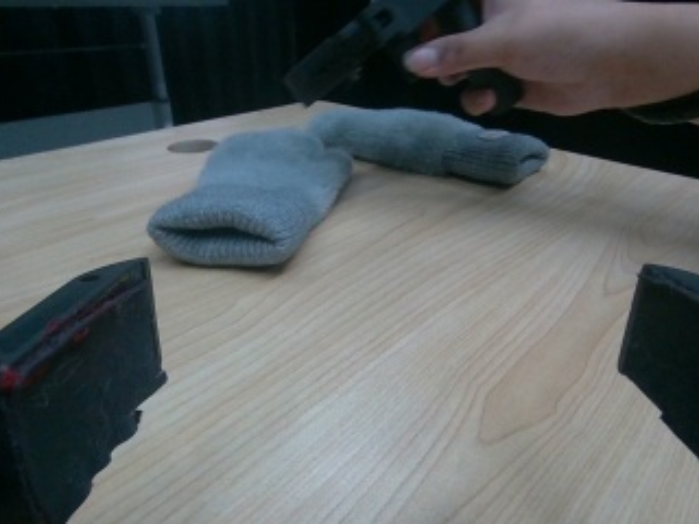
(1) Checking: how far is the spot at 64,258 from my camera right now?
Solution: About 26.7 cm
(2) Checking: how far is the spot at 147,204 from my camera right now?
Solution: About 33.9 cm
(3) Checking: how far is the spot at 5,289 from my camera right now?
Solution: About 23.8 cm
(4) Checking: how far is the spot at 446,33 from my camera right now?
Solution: About 28.5 cm
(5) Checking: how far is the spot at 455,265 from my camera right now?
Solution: About 26.6 cm
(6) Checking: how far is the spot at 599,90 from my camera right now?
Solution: About 27.4 cm
